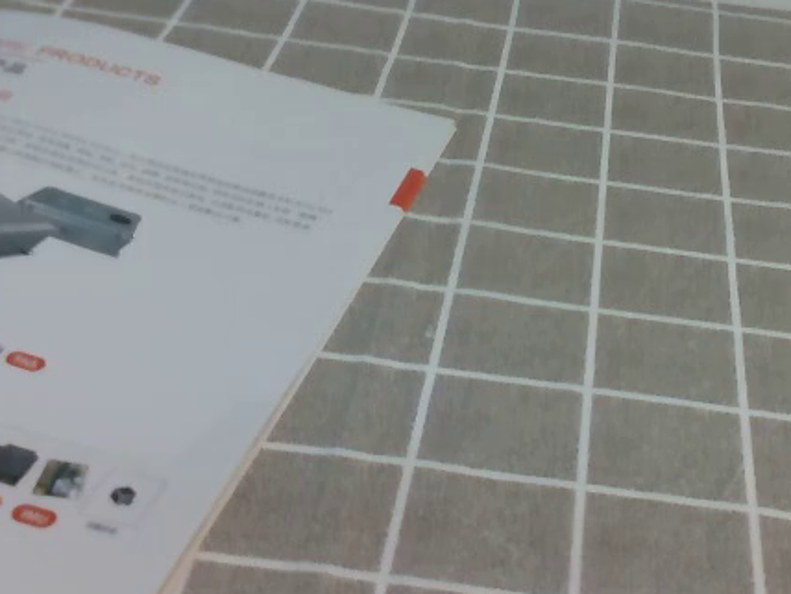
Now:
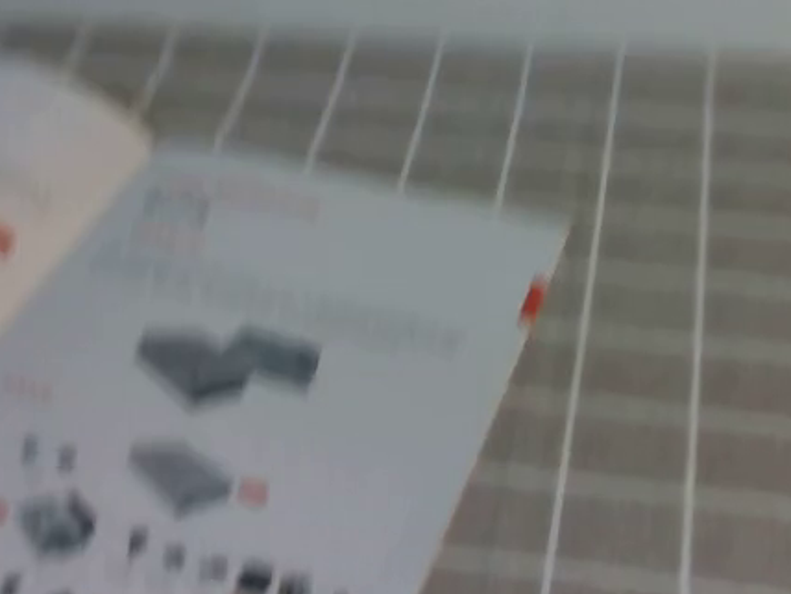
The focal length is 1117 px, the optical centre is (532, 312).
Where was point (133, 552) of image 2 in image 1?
out of view
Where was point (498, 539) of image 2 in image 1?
[346, 425]
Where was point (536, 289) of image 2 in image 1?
[412, 183]
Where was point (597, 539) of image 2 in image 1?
[473, 431]
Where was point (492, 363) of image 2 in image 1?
[354, 246]
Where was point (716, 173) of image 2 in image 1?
[623, 90]
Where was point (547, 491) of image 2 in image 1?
[413, 378]
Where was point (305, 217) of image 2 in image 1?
[140, 93]
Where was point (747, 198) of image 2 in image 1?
[658, 116]
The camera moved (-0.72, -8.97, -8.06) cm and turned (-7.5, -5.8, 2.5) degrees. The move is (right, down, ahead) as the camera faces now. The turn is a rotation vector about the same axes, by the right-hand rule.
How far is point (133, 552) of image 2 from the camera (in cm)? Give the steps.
Same point in image 1: out of view, so can't triangulate
Depth: about 39.6 cm
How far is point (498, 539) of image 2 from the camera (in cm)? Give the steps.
Same point in image 1: (346, 425)
Lens distortion: small
Without the rotation = (346, 425) rotated by (7.5, 5.8, -2.5) degrees = (463, 283)
Parallax in y = 283 - 539 = -256 px
Pixels from centre = 283 - 312 = -29 px
Depth = (focal length * move down - pixels from centre * move ahead) / parallax = (1117 * (-8.97) - (-29) * (-8.06)) / (-256) = (-10019.49 - 233.74) / (-256) = -10253.23 / (-256) = 40.1 cm
